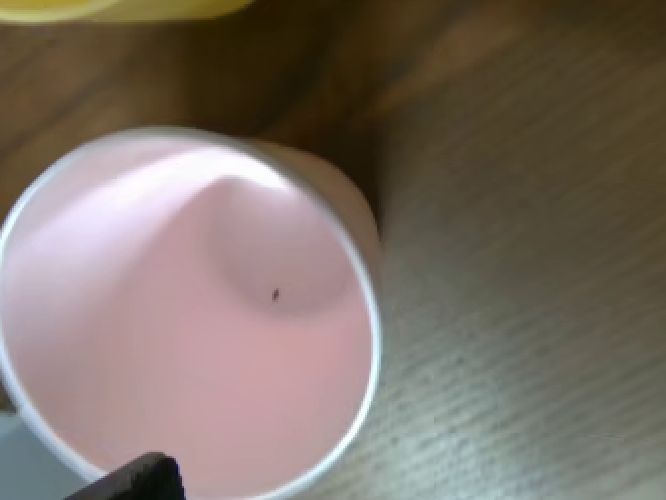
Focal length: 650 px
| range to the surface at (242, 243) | 21 cm |
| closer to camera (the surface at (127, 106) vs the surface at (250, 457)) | the surface at (250, 457) |
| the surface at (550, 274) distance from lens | 19 cm |
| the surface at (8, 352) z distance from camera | 13 cm |
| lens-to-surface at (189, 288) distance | 20 cm |
